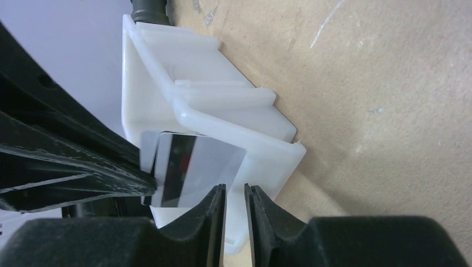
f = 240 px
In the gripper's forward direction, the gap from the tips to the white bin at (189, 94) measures 2.7 cm.
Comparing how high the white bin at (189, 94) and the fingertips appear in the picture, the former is higher.
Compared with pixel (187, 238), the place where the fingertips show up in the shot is higher.
